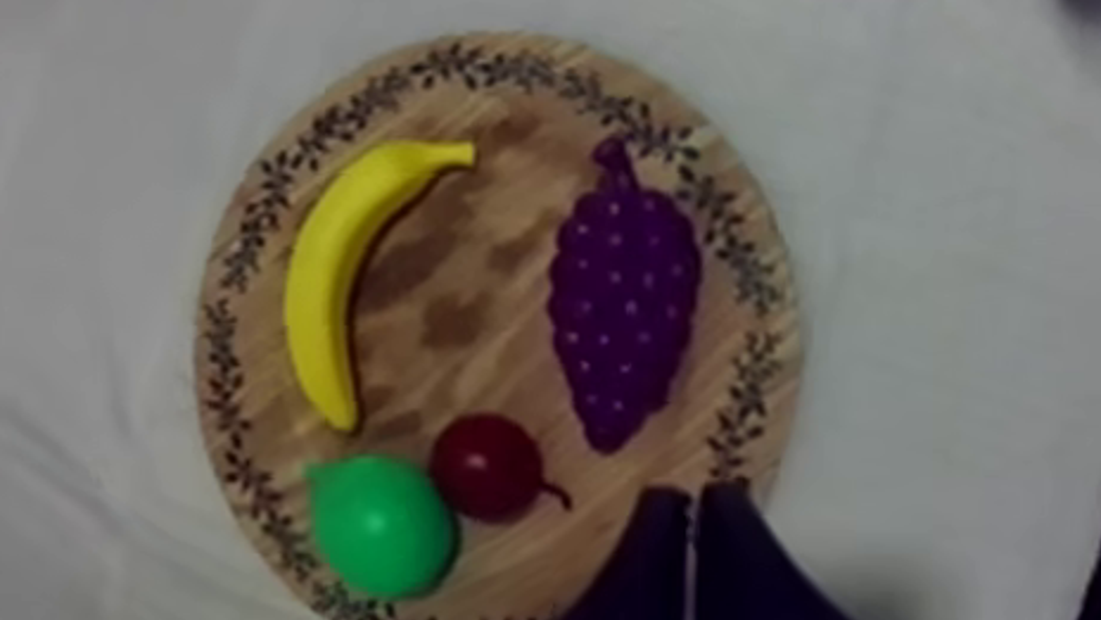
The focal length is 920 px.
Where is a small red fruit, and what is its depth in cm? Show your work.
Pixel: (487, 466)
Endpoints: (458, 418), (516, 516)
Size in pixels = sqrt((516 - 458)**2 + (516 - 418)**2) = 114 px
Actual size ~ 5.3 cm
Depth = focal length * actual size / size in pixels = 920 * 5.3 / 114 = 42.8 cm
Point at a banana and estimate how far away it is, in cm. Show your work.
Pixel: (387, 176)
Endpoints: (301, 387), (410, 144)
Size in pixels = sqrt((410 - 301)**2 + (387 - 144)**2) = 266 px
Actual size ~ 13.4 cm
Depth = focal length * actual size / size in pixels = 920 * 13.4 / 266 = 46.3 cm
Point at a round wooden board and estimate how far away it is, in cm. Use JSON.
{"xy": [525, 93], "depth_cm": 45.8}
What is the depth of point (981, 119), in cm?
43.4
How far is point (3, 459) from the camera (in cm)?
49.5
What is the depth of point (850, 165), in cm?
44.0
